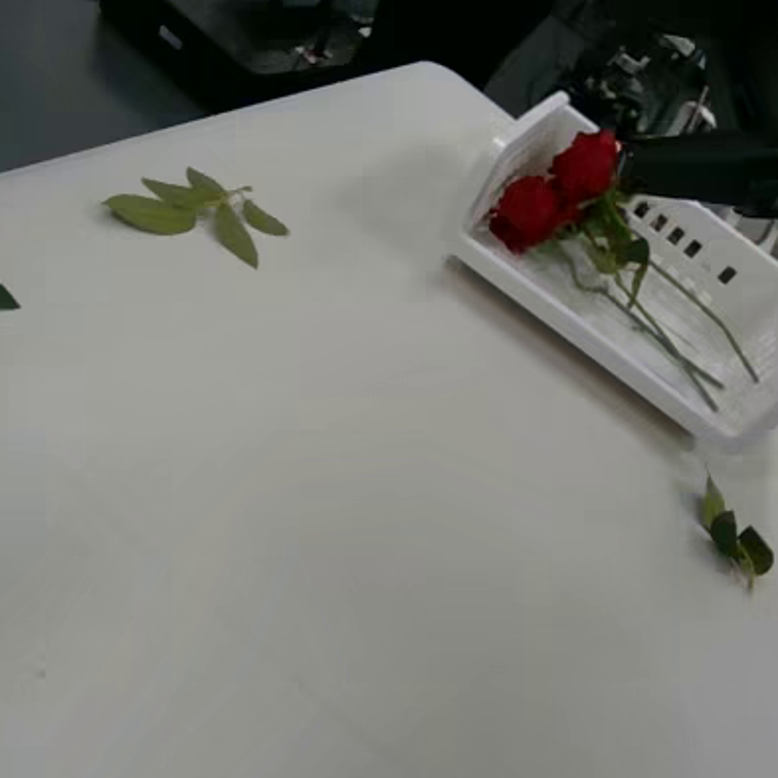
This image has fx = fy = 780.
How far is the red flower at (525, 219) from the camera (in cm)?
79.0
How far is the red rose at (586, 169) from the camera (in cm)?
78.0
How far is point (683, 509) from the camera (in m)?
0.684
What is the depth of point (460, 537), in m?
0.539
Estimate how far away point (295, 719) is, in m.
0.403
